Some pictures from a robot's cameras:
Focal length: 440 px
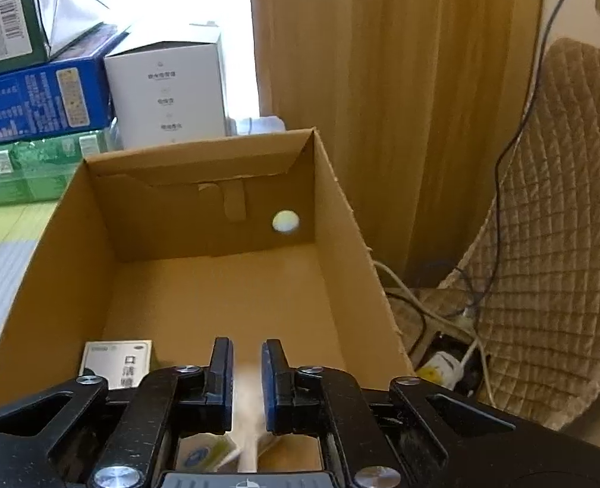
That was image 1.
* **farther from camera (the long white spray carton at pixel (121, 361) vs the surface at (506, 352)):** the surface at (506, 352)
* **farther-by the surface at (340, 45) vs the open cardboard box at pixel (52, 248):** 355mm
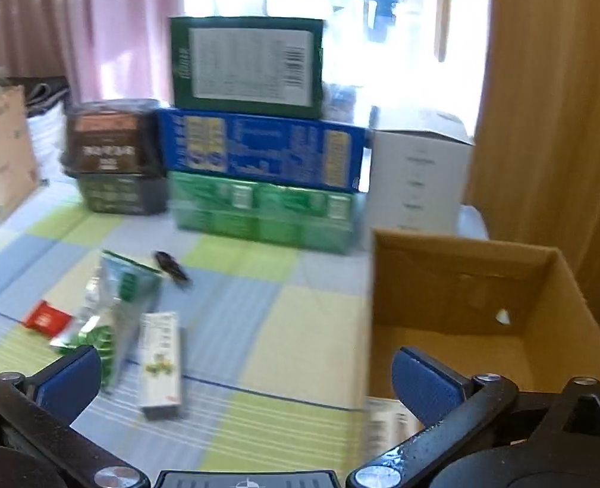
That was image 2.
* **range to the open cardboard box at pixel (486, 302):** 468mm
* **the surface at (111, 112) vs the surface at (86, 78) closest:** the surface at (111, 112)
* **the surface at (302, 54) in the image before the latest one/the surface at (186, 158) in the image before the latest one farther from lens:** the surface at (302, 54) in the image before the latest one
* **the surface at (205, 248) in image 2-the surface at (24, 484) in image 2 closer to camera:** the surface at (24, 484) in image 2
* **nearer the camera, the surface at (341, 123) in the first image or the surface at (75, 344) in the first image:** the surface at (75, 344) in the first image
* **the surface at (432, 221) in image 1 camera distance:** 892mm
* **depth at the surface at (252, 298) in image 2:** 544mm
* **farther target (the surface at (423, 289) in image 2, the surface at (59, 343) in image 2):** the surface at (423, 289) in image 2
